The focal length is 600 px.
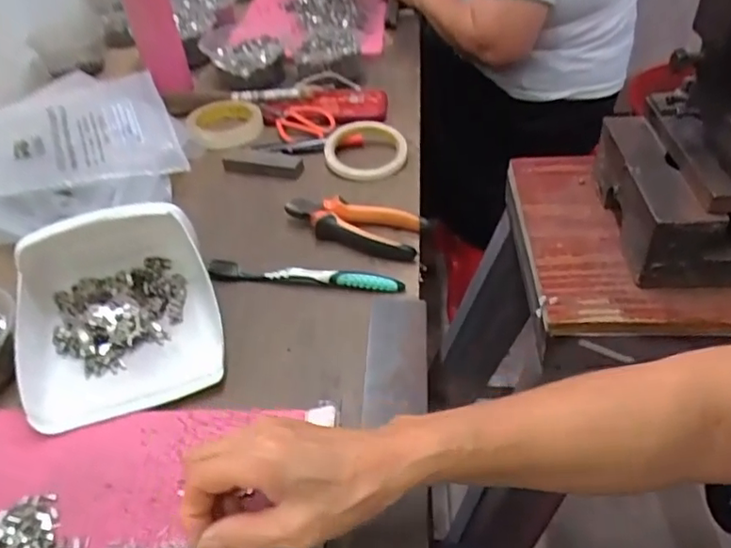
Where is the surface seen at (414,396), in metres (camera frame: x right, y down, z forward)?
(0.038, 0.095, 0.459)

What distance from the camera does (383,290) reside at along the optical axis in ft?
1.788

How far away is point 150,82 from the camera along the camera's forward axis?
0.815 m

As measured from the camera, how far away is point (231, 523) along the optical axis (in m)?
0.322

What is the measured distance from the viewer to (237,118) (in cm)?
82.4

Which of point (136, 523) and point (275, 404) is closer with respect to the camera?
point (136, 523)

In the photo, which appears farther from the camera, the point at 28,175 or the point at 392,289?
the point at 28,175

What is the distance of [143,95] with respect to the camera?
798mm

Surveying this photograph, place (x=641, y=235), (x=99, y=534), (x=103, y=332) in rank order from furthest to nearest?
1. (x=641, y=235)
2. (x=103, y=332)
3. (x=99, y=534)

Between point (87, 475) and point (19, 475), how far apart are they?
4.6 centimetres

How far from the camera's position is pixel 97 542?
1.237 ft

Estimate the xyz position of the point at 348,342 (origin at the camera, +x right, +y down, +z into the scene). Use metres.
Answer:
(-0.014, 0.057, 0.500)

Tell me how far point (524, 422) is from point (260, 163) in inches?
19.18

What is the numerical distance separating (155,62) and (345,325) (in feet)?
1.890

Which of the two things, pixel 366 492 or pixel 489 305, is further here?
pixel 489 305

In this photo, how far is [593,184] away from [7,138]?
0.703 meters

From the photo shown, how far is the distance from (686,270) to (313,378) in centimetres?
36.4

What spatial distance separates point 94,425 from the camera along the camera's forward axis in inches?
17.53

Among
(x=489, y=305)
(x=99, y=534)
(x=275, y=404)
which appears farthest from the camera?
(x=489, y=305)

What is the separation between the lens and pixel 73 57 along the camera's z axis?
3.190 feet

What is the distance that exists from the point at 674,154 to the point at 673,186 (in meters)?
0.041

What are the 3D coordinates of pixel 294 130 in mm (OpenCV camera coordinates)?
(-94, -189, 793)

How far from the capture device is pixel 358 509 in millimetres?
315
